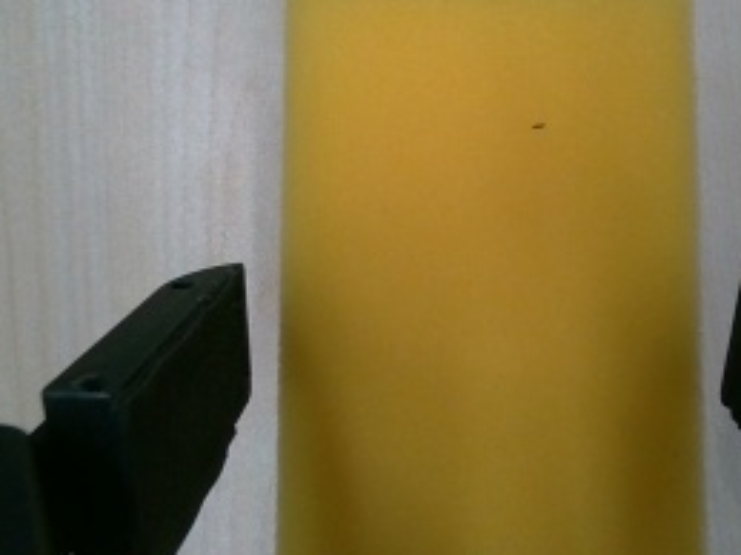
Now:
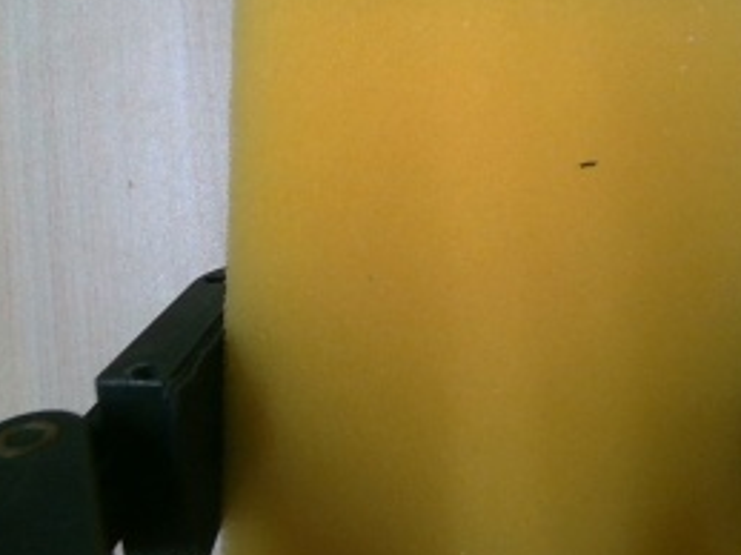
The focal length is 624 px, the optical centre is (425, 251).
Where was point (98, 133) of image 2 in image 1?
out of view
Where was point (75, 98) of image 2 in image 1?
out of view
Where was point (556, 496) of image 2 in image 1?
out of view
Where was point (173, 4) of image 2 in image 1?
out of view
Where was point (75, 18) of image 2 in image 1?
out of view
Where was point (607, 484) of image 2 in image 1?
out of view
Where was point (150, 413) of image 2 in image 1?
on the gripper
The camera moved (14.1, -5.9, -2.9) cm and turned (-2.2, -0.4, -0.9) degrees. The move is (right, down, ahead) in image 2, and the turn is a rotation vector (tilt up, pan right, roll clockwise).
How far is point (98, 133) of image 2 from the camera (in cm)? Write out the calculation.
Same point in image 1: out of view, so can't triangulate
Depth ≈ 16.7 cm
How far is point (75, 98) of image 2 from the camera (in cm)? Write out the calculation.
Same point in image 1: out of view, so can't triangulate
Depth ≈ 16.7 cm
